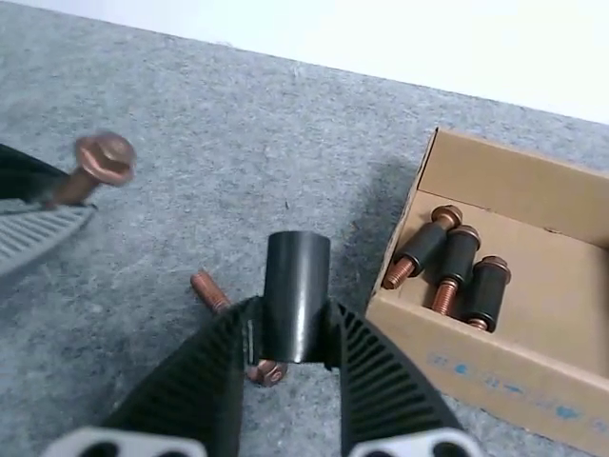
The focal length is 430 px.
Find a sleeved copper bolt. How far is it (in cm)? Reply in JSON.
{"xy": [420, 249], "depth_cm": 24.9}
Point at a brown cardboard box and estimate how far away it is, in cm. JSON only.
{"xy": [538, 373], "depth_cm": 16.7}
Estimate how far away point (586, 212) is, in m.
0.275
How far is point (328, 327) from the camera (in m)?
0.118
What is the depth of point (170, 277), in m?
0.234
